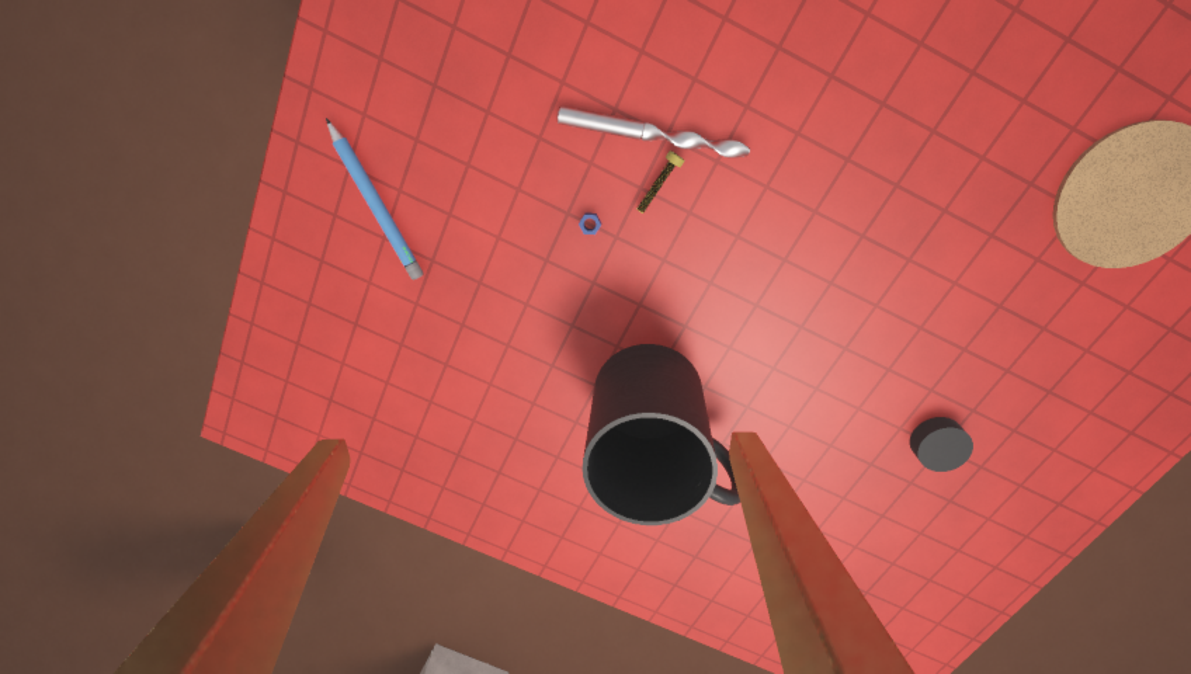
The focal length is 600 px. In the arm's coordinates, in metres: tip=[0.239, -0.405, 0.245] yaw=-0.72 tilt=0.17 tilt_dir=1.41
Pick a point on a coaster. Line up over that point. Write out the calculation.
Coaster: at (1127, 195)
Where the gripper would land: (608, 202)
Offset right in the image: about 0.314 m
Offset up in the image: about 0.005 m
Image right, in the arm's axes = (cos(yaw), sin(yaw)) = (cos(-0.72), sin(-0.72)) = (0.752, -0.659)
Image up, in the arm's axes = (-sin(yaw), cos(yaw)) = (0.659, 0.752)
Move = offset right * image right + offset up * image up = 0.314 * (0.752, -0.659) + 0.005 * (0.659, 0.752) = (0.239, -0.203) m
Target = tip + move = (0.239, -0.405) + (0.239, -0.203) = (0.478, -0.608) m
Length of the move = sqrt(0.239^2 + (-0.203)^2) = 0.314 m
Lined up before moving (within 0.02 m)? 0.314 >= 0.02, so no
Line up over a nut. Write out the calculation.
Nut: at (586, 229)
Where the gripper would land: (608, 202)
Offset right in the image: about -0.015 m
Offset up in the image: about -0.017 m
Image right, in the arm's axes = (cos(yaw), sin(yaw)) = (cos(-0.72), sin(-0.72)) = (0.752, -0.659)
Image up, in the arm's axes = (-sin(yaw), cos(yaw)) = (0.659, 0.752)
Move = offset right * image right + offset up * image up = -0.015 * (0.752, -0.659) + (-0.017) * (0.659, 0.752) = (-0.022, -0.003) m
Target = tip + move = (0.239, -0.405) + (-0.022, -0.003) = (0.217, -0.408) m
Length of the move = sqrt((-0.022)^2 + (-0.003)^2) = 0.022 m
Lined up before moving (within 0.02 m)? 0.022 >= 0.02, so no
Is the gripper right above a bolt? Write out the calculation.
Bolt: at (660, 180)
Where the gripper would land: (608, 202)
Offset right in the image: about 0.034 m
Offset up in the image: about 0.015 m
Image right, in the arm's axes = (cos(yaw), sin(yaw)) = (cos(-0.72), sin(-0.72)) = (0.752, -0.659)
Image up, in the arm's axes = (-sin(yaw), cos(yaw)) = (0.659, 0.752)
Move = offset right * image right + offset up * image up = 0.034 * (0.752, -0.659) + 0.015 * (0.659, 0.752) = (0.035, -0.011) m
Target = tip + move = (0.239, -0.405) + (0.035, -0.011) = (0.274, -0.416) m
Length of the move = sqrt(0.035^2 + (-0.011)^2) = 0.037 m
Lined up (within 0.02 m)? 0.037 >= 0.02, so no
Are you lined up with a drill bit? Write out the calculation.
Drill bit: at (646, 132)
Where the gripper would land: (608, 202)
Offset right in the image: about 0.023 m
Offset up in the image: about 0.043 m
Image right, in the arm's axes = (cos(yaw), sin(yaw)) = (cos(-0.72), sin(-0.72)) = (0.752, -0.659)
Image up, in the arm's axes = (-sin(yaw), cos(yaw)) = (0.659, 0.752)
Move = offset right * image right + offset up * image up = 0.023 * (0.752, -0.659) + 0.043 * (0.659, 0.752) = (0.046, 0.017) m
Target = tip + move = (0.239, -0.405) + (0.046, 0.017) = (0.285, -0.388) m
Length of the move = sqrt(0.046^2 + 0.017^2) = 0.049 m
Lined up (within 0.02 m)? 0.049 >= 0.02, so no
